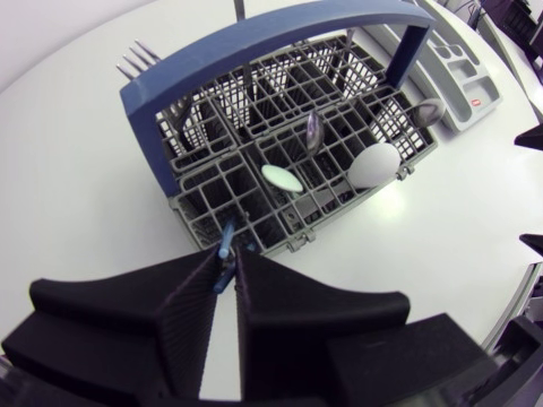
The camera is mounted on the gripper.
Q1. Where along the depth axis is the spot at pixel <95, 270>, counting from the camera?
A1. roughly 24.5 centimeters

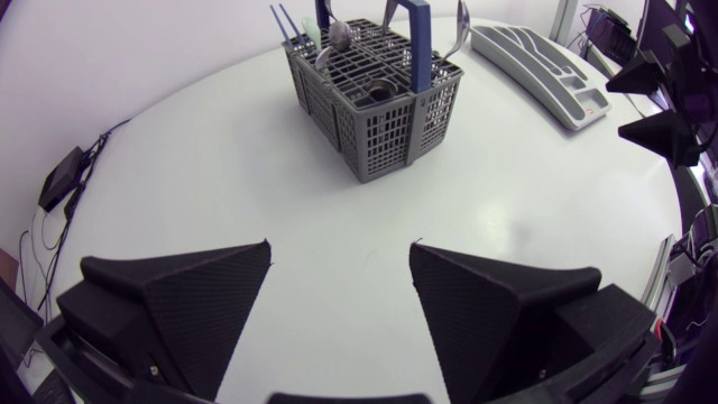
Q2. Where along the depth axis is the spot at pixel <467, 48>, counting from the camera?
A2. roughly 52.1 centimeters

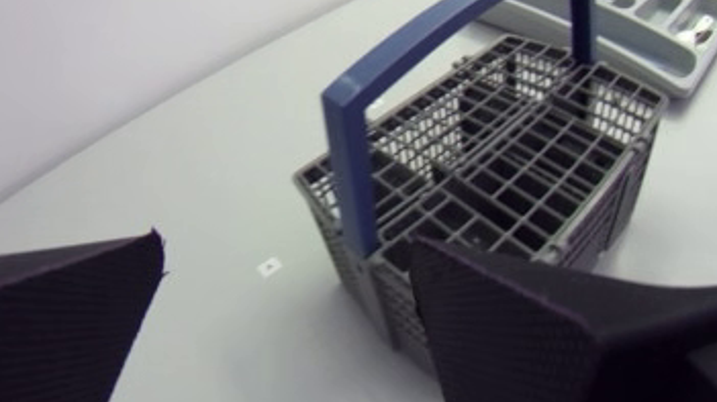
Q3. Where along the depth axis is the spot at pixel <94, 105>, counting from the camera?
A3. roughly 57.2 centimeters

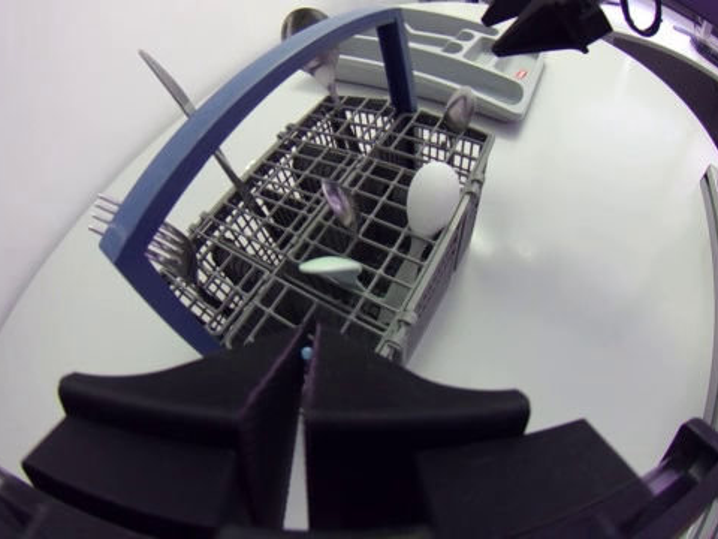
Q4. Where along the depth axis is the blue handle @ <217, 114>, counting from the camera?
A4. roughly 9.9 centimeters

